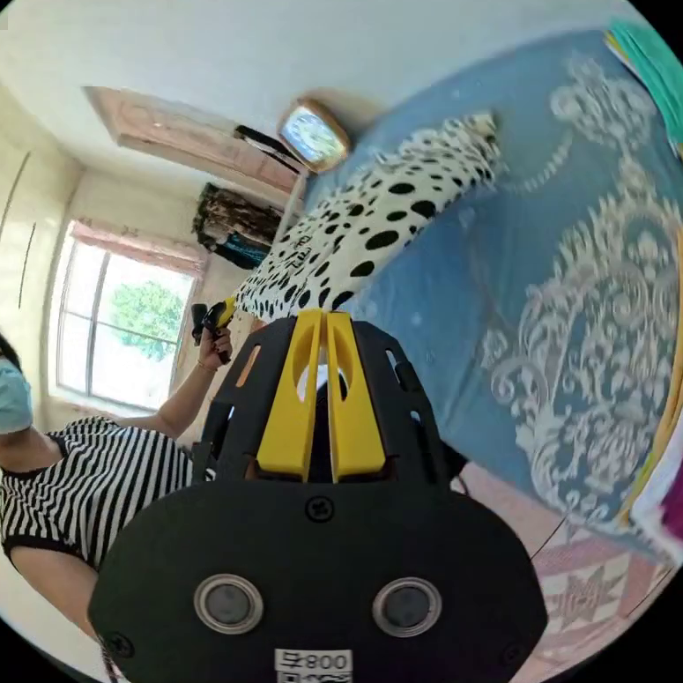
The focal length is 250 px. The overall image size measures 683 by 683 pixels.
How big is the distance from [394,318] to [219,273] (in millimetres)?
3388

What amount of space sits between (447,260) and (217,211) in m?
2.67

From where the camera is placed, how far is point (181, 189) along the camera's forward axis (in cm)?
248.3

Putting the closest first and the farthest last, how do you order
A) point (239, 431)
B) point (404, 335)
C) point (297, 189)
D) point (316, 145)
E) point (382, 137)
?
point (239, 431)
point (404, 335)
point (382, 137)
point (316, 145)
point (297, 189)

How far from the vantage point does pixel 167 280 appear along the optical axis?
3.06 m

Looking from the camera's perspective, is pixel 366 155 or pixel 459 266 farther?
pixel 366 155

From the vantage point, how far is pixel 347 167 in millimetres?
1034

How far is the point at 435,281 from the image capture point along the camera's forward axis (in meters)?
0.52

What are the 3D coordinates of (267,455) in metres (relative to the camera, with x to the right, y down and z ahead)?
(-0.020, 0.032, 0.062)

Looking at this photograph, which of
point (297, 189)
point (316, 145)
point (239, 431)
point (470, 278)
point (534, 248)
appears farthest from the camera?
point (297, 189)

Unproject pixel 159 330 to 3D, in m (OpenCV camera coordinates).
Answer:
(-2.896, -0.112, 3.258)

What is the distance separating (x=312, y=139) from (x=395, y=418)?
152.1 cm

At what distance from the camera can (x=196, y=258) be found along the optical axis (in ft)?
9.79

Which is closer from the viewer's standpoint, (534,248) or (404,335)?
(534,248)

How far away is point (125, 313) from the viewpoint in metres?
2.92

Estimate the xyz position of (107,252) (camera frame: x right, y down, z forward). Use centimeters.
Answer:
(-352.4, -126.9, 249.7)

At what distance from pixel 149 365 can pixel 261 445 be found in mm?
4543

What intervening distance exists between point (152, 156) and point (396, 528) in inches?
124.71

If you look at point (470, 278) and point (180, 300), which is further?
point (180, 300)

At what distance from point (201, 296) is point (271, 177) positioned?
2.10 m

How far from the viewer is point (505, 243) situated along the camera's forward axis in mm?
392

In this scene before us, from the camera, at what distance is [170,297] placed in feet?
10.40

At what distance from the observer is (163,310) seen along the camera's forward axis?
125.58 inches
